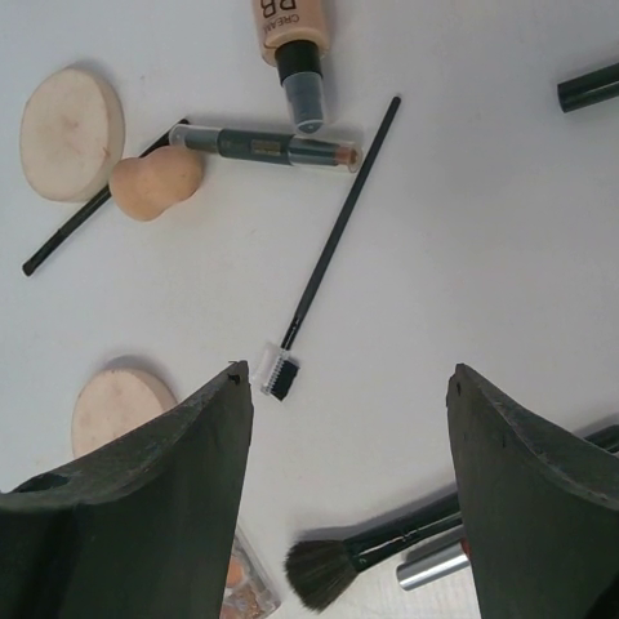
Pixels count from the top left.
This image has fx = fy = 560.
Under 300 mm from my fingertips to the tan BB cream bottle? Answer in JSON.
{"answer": true}

